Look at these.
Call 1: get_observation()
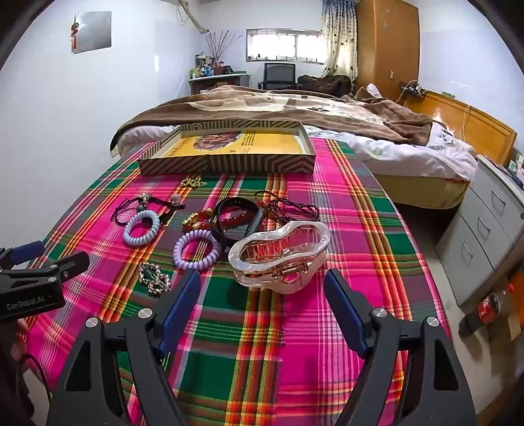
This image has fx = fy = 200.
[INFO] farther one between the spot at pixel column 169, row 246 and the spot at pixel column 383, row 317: the spot at pixel column 169, row 246
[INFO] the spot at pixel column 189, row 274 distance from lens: 4.0 inches
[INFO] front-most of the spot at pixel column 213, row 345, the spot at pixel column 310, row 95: the spot at pixel column 213, row 345
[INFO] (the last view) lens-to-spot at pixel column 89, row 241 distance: 8.1 inches
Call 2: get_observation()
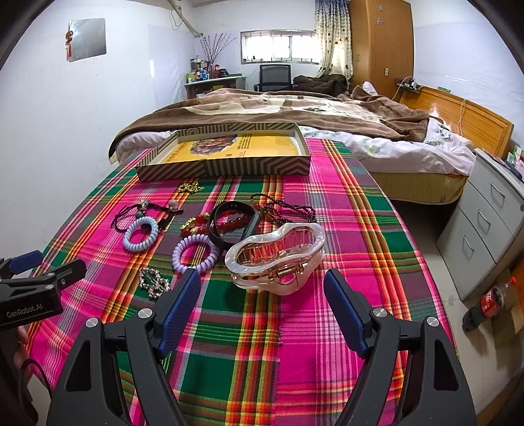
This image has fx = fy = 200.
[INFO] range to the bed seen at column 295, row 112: 36.9 inches
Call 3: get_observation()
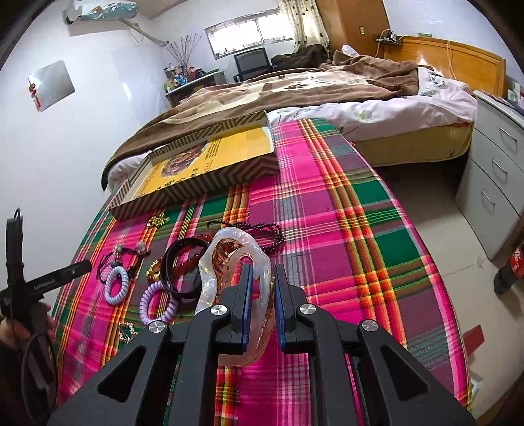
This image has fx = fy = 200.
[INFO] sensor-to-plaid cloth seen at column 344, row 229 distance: 7.2 inches
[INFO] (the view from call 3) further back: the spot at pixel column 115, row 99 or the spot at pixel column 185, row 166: the spot at pixel column 115, row 99
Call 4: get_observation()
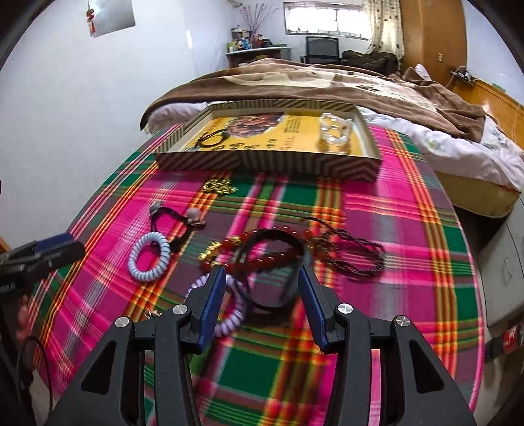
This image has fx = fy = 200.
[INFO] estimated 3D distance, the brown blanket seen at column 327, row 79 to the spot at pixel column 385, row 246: 45.0 inches
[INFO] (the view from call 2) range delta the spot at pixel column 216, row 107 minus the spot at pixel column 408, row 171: 13.1 inches
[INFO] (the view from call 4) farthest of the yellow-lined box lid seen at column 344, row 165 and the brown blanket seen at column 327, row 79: the brown blanket
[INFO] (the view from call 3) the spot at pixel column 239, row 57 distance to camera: 79.3 inches
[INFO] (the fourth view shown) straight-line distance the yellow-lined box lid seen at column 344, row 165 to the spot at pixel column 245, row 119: 10.4 inches
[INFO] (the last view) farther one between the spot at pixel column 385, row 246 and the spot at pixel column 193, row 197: the spot at pixel column 193, row 197
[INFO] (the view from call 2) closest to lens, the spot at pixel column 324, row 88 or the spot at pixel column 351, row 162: the spot at pixel column 351, row 162
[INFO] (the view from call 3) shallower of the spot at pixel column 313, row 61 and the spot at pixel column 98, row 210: the spot at pixel column 98, row 210
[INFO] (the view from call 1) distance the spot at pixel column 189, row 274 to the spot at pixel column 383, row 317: 3.8 inches
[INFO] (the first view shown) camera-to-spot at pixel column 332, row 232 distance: 8.8 inches
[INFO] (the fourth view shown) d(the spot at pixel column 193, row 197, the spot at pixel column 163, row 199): 1.9 inches
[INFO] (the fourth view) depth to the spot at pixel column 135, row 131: 48.3 inches
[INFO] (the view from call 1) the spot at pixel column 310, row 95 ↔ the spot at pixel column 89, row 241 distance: 82.1 inches
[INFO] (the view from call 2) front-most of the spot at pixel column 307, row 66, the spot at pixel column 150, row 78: the spot at pixel column 150, row 78
